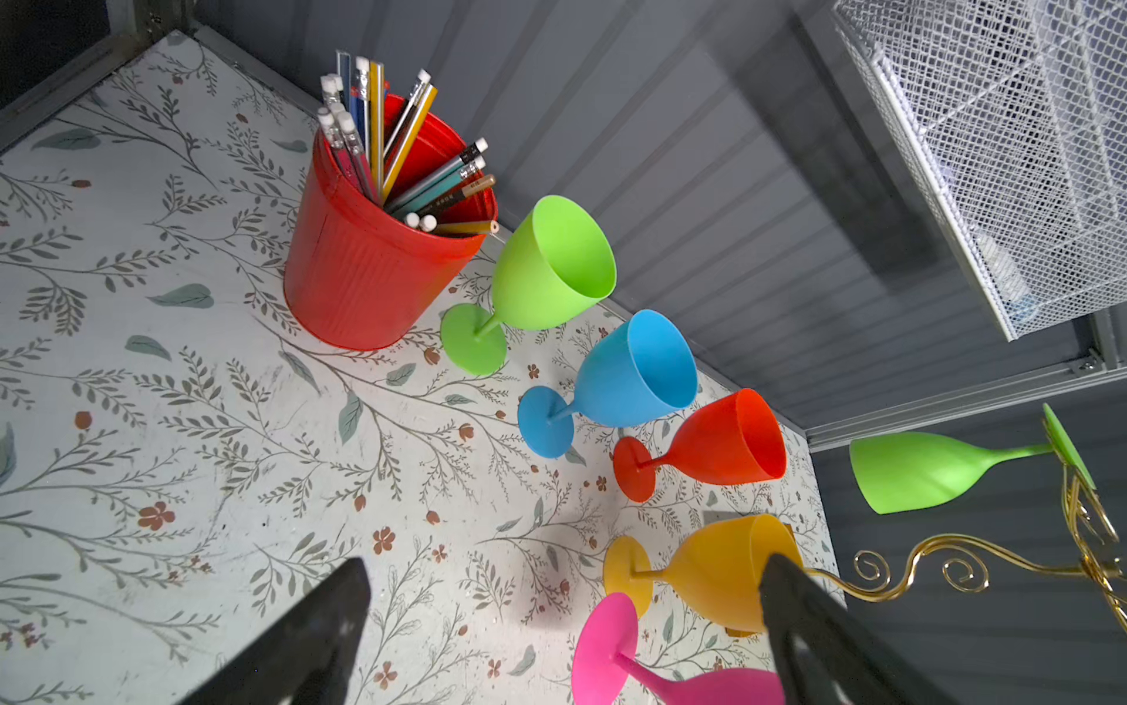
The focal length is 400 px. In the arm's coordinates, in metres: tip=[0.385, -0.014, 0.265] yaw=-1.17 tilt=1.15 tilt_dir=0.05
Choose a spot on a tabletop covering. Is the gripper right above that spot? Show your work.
Tabletop covering: at (217, 453)
Spot straight below the gripper: (332, 608)
Error right in the picture ≈ -0.090 m
Error up in the picture ≈ 0.079 m
Picture right, in the arm's axes = (cos(yaw), sin(yaw)) = (cos(-1.17), sin(-1.17)) = (0.390, -0.921)
Picture up, in the arm's axes = (-sin(yaw), cos(yaw)) = (0.921, 0.390)
Move = error right * picture right + error up * picture up = -0.090 * (0.390, -0.921) + 0.079 * (0.921, 0.390) = (0.038, 0.114) m
Goal = tip + move = (0.385, -0.014) + (0.038, 0.114) = (0.423, 0.100) m
Distance to move = sqrt(0.038^2 + 0.114^2) = 0.120 m
Lined up (within 0.02 m)? 0.120 >= 0.02, so no
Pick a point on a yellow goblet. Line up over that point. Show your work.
Yellow goblet: at (714, 571)
Spot straight below the gripper: (332, 608)
Error right in the picture ≈ 0.244 m
Error up in the picture ≈ 0.023 m
Picture right, in the arm's axes = (cos(yaw), sin(yaw)) = (cos(-1.17), sin(-1.17)) = (0.390, -0.921)
Picture up, in the arm's axes = (-sin(yaw), cos(yaw)) = (0.921, 0.390)
Move = error right * picture right + error up * picture up = 0.244 * (0.390, -0.921) + 0.023 * (0.921, 0.390) = (0.116, -0.216) m
Goal = tip + move = (0.385, -0.014) + (0.116, -0.216) = (0.501, -0.230) m
Distance to move = sqrt(0.116^2 + (-0.216)^2) = 0.245 m
Lined up before the move (within 0.02 m)? 0.245 >= 0.02, so no
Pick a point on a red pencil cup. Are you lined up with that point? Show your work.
Red pencil cup: at (370, 270)
Spot straight below the gripper: (332, 608)
Error right in the picture ≈ -0.048 m (measured in the arm's xy plane; from this camera angle, the point appears right of the landing spot)
Error up in the picture ≈ 0.167 m
Picture right, in the arm's axes = (cos(yaw), sin(yaw)) = (cos(-1.17), sin(-1.17)) = (0.390, -0.921)
Picture up, in the arm's axes = (-sin(yaw), cos(yaw)) = (0.921, 0.390)
Move = error right * picture right + error up * picture up = -0.048 * (0.390, -0.921) + 0.167 * (0.921, 0.390) = (0.135, 0.109) m
Goal = tip + move = (0.385, -0.014) + (0.135, 0.109) = (0.520, 0.095) m
Distance to move = sqrt(0.135^2 + 0.109^2) = 0.174 m
Lined up (within 0.02 m)? 0.174 >= 0.02, so no
